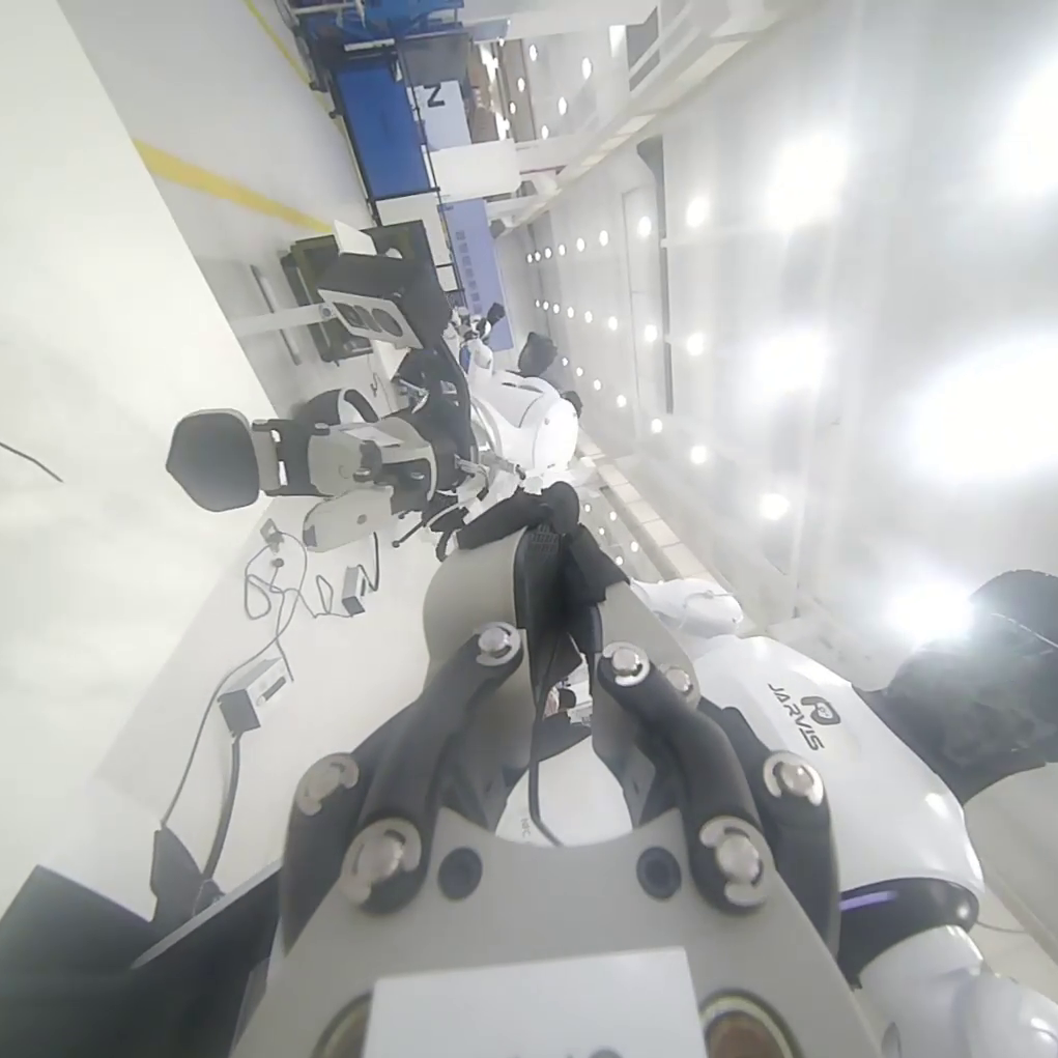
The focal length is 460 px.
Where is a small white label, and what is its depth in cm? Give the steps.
Location: (608, 1024)
Edges: (370, 1021), (698, 1021)
Size in the image = 698 - 370 = 328 px
Actual size ≈ 3.3 cm
Depth = focal length · actual size / size in the image = 460 · 3.3 / 328 = 4.6 cm
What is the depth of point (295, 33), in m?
4.385
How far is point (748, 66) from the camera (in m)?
4.228
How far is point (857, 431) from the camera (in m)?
4.104
